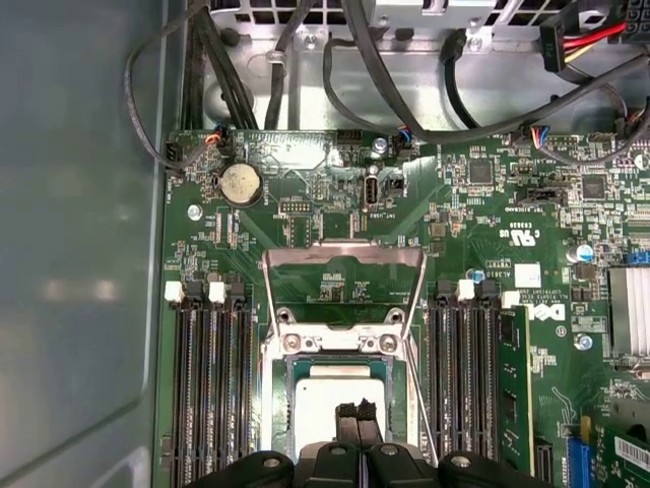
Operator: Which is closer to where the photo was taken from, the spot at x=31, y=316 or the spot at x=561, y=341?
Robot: The spot at x=31, y=316
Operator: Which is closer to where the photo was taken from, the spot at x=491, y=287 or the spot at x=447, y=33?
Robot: The spot at x=491, y=287
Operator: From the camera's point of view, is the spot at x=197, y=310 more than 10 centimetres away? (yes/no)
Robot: Yes
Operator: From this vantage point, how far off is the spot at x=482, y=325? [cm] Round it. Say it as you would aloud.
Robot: Nineteen centimetres
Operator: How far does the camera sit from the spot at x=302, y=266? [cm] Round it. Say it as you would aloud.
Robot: Twenty centimetres
